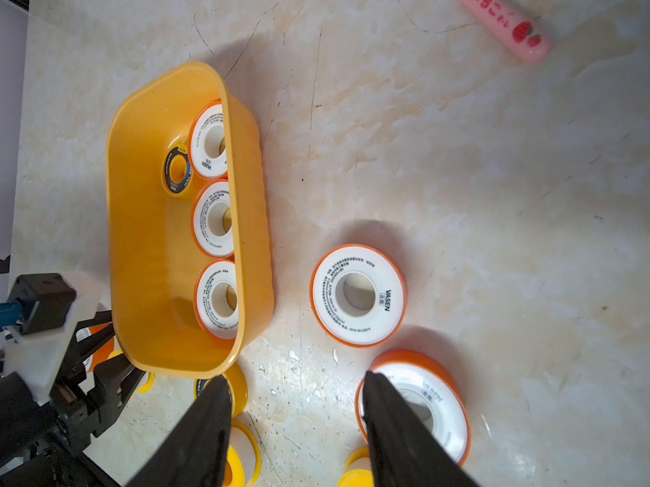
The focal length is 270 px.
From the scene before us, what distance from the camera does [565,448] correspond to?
187 millimetres

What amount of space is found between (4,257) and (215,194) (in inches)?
24.76

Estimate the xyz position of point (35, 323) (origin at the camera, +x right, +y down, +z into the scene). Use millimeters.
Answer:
(-212, 55, 180)

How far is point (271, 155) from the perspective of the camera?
263 millimetres

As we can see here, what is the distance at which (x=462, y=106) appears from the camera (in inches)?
8.11

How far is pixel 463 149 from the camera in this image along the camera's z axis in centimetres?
20.6

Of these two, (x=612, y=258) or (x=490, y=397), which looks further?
(x=490, y=397)

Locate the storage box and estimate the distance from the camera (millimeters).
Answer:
[144, 219], 289 millimeters

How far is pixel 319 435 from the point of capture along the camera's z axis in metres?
0.246

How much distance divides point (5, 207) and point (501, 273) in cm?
84.6

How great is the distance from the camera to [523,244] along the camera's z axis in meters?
0.194

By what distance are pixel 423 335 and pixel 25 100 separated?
769 mm

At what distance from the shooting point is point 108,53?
0.365 m

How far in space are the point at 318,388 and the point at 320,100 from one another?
24.0 cm

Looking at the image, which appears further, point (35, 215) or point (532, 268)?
point (35, 215)

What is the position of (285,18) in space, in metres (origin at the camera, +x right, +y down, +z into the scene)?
(-0.039, -0.207, 0.259)

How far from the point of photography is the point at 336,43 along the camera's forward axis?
0.241m

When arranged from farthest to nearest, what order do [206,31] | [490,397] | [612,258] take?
[206,31] > [490,397] > [612,258]
